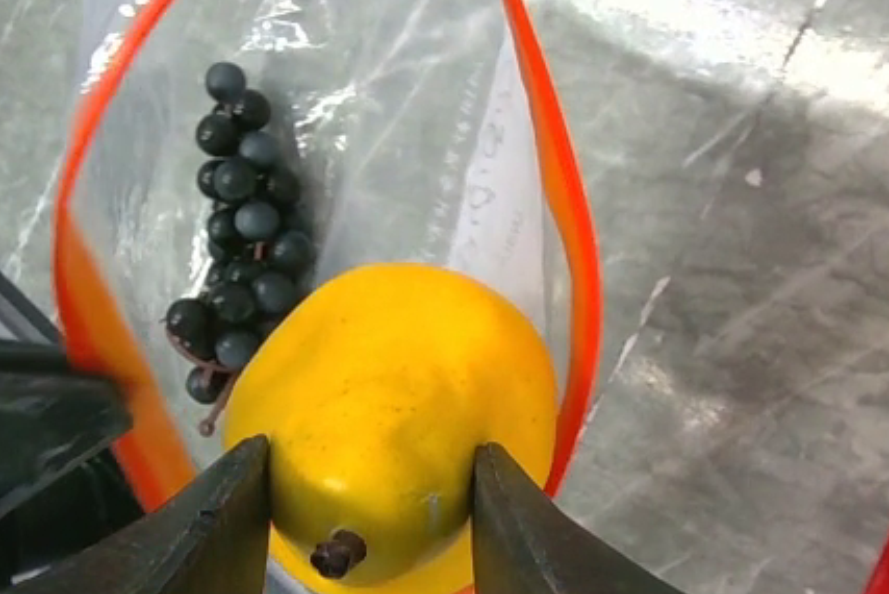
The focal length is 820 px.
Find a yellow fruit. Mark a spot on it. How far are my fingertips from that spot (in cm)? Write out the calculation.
Where the fingertips would meet: at (370, 460), depth ≈ 14.9 cm
Yellow fruit: at (404, 367), depth ≈ 14.7 cm
Ahead = object depth - fingertip depth = 14.7 - 14.9 = -0.2 cm
Right of the fingertips ≈ 0.6 cm
Down from the fingertips ≈ -1.7 cm
Distance = √(ahead² + right² + down²) = √((-0.2)² + 0.6² + (-1.7)²) = 1.8 cm
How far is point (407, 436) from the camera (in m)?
0.136
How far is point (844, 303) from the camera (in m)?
0.251
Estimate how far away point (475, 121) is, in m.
0.320
